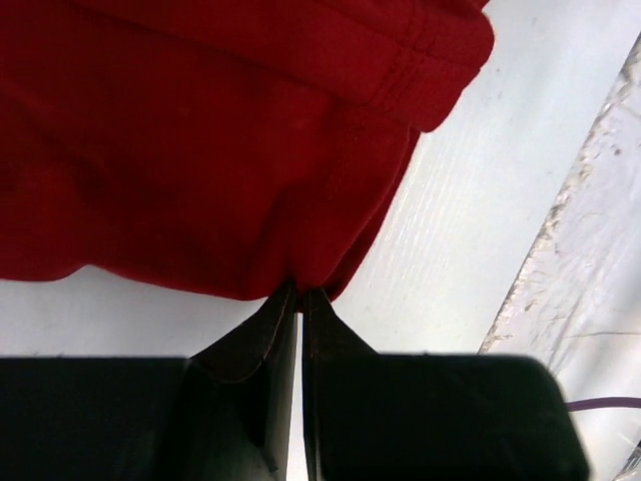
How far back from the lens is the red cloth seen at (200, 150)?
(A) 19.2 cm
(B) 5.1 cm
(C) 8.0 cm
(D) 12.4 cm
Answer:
D
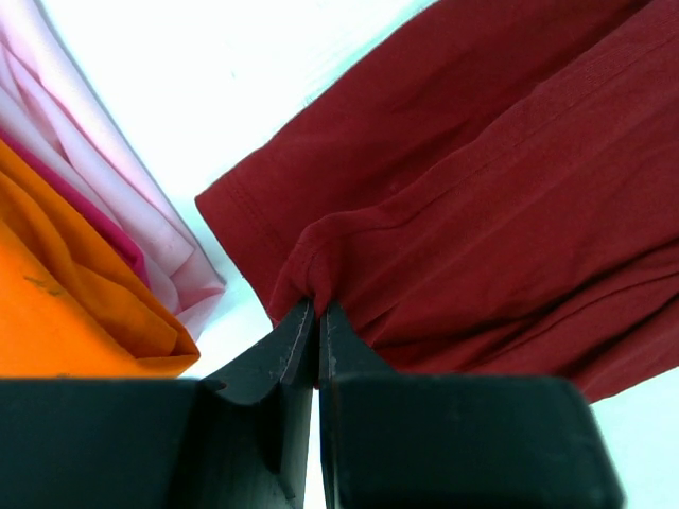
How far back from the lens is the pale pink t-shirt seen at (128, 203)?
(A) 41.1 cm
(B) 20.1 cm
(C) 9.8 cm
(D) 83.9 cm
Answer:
B
